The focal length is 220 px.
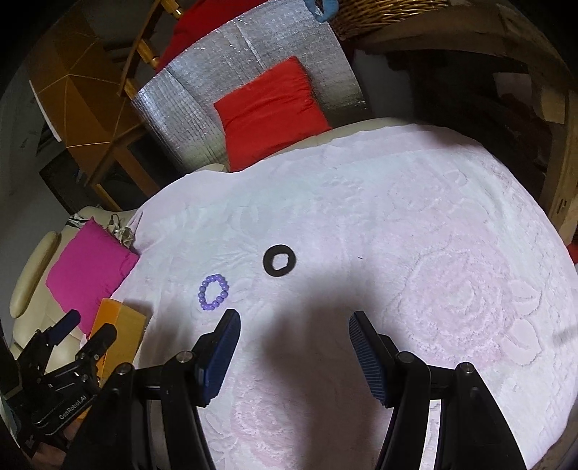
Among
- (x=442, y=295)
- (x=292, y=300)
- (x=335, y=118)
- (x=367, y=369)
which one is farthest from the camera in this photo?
(x=335, y=118)

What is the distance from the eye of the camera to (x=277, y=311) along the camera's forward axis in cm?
24.5

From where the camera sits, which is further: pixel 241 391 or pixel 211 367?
pixel 241 391

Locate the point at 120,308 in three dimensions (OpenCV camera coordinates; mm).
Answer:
(-315, 98, 310)

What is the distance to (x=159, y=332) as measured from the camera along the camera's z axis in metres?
0.318

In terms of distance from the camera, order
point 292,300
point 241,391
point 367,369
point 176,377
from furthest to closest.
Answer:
point 292,300, point 241,391, point 367,369, point 176,377

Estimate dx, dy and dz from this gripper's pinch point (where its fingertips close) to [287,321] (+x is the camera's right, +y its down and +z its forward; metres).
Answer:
(-0.007, 0.035, 0.102)

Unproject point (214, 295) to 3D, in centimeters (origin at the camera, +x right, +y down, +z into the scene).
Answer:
(-11.3, 5.9, 30.5)

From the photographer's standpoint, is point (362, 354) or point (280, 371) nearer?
point (362, 354)

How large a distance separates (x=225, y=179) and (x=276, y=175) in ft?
0.866

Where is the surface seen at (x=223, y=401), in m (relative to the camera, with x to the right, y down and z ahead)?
(-0.075, 0.160, 0.195)

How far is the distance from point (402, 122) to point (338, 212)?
1.282 ft

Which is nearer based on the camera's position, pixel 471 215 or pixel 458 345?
pixel 458 345

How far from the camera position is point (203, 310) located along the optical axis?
11.78 inches

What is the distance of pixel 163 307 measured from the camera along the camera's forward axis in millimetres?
358

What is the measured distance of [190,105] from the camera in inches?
31.38

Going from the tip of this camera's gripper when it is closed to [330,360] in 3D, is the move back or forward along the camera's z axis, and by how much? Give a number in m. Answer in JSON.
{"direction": "forward", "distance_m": 0.055}

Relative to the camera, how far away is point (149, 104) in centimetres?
75.5

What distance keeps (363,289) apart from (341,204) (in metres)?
0.143

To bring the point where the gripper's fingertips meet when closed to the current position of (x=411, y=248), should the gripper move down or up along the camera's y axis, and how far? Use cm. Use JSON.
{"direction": "up", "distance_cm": 4.3}

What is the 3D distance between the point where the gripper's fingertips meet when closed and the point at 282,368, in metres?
0.102

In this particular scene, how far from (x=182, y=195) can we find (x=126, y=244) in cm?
32.8

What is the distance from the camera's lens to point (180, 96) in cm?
75.4

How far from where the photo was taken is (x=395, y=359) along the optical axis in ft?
0.256

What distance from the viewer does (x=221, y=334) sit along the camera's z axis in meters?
0.090

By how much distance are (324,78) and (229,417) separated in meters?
1.044

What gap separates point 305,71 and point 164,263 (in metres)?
0.863
